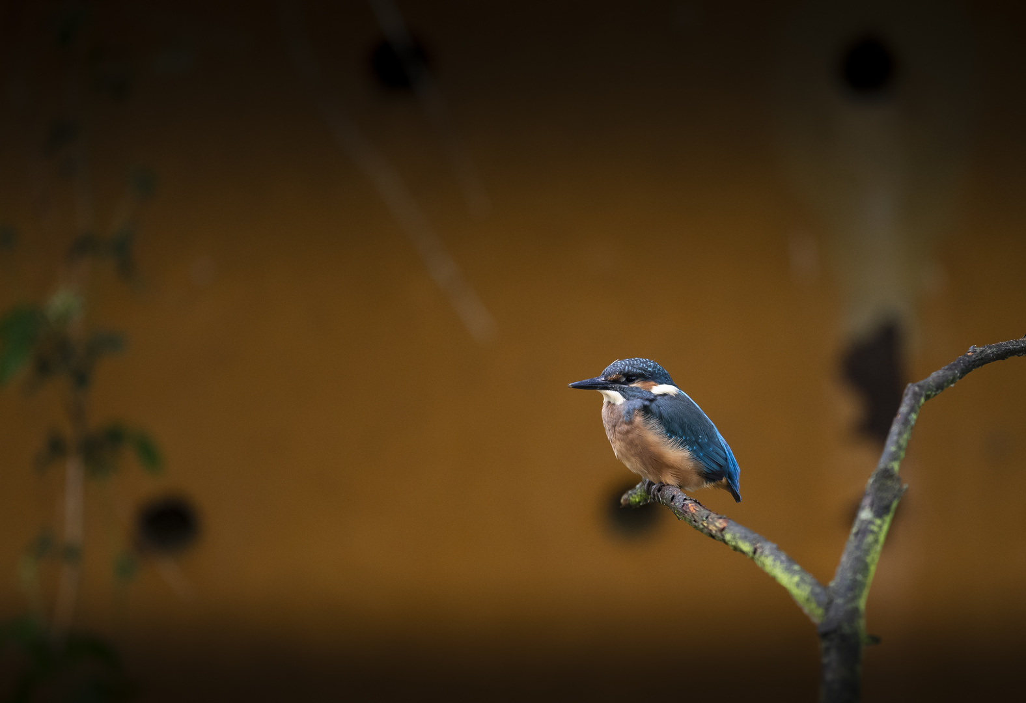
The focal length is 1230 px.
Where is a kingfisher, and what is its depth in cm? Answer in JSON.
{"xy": [662, 428], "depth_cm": 69.6}
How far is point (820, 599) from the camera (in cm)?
51.7
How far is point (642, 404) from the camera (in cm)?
69.3
